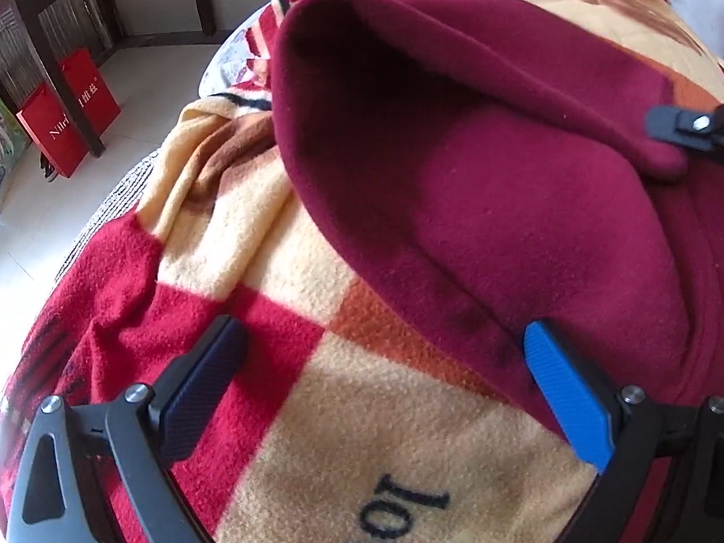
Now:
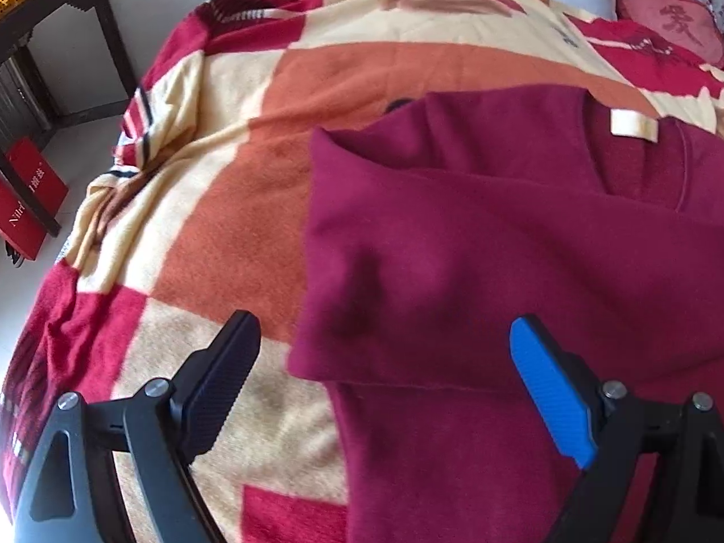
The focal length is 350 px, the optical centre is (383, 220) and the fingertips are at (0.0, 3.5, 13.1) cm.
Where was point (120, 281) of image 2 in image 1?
[252, 284]
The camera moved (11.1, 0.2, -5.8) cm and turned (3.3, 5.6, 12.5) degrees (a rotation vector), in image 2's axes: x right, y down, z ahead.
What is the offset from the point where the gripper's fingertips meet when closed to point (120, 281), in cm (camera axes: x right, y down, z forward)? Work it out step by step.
Same point in image 1: (252, 284)
Lens distortion: too large to triangulate
Depth ≈ 16.8 cm
Right of the camera ≈ -16.2 cm
Down from the camera ≈ 3.7 cm
From the fingertips = (right, down, depth) − fingertips = (-16.2, 3.7, 16.8) − (0.0, 3.5, 13.1) = (-16.2, 0.2, 3.7) cm
Between the fingers? no
